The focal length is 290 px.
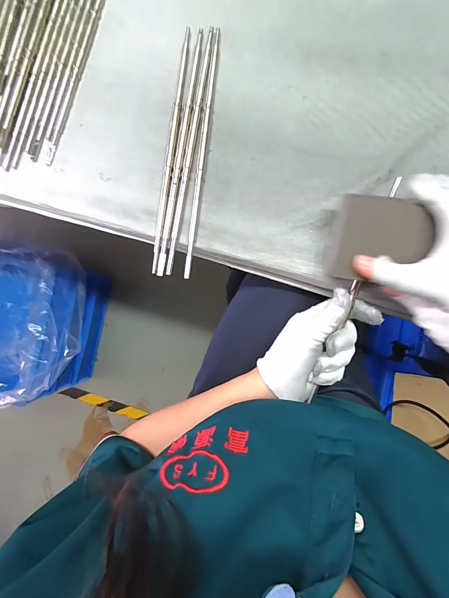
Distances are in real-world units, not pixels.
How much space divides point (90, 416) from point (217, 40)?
117.6cm

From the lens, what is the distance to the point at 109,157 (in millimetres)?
320

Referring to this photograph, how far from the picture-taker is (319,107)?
0.966ft

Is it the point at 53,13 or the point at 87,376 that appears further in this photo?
the point at 87,376

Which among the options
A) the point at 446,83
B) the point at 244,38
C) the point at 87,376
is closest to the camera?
the point at 446,83

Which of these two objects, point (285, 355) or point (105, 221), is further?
point (105, 221)

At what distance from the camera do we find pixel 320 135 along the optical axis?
0.961ft

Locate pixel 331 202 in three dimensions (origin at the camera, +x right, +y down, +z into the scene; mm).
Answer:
(104, -94, 286)

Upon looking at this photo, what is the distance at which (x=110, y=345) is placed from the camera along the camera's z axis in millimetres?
1082

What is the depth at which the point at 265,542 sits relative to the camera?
0.165 m

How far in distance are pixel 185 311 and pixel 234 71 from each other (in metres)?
0.886

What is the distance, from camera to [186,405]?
1.053 ft

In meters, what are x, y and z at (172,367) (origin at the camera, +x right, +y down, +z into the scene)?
(-0.193, 0.254, 1.093)

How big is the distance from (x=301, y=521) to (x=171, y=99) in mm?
384

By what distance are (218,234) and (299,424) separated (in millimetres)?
192

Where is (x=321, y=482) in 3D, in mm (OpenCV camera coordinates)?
(63, 120, 191)

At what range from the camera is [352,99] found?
291 millimetres

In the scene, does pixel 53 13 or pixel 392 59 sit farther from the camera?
pixel 53 13

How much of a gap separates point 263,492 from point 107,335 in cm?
100.9

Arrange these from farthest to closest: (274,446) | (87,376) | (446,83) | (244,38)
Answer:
(87,376) → (244,38) → (446,83) → (274,446)

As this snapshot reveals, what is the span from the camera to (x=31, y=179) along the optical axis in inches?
12.86

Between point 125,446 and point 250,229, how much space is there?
0.249 metres

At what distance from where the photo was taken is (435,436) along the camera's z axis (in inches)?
19.16
